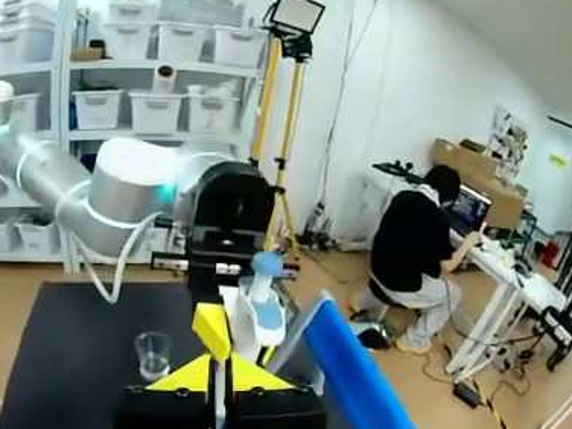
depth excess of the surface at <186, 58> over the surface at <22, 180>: 1.2 m
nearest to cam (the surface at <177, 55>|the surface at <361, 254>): The surface at <177, 55>
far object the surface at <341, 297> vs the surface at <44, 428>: The surface at <341, 297>
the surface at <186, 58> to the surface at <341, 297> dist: 1.9 m
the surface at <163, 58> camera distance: 1.6 m
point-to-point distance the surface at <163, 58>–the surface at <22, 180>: 1.5 m
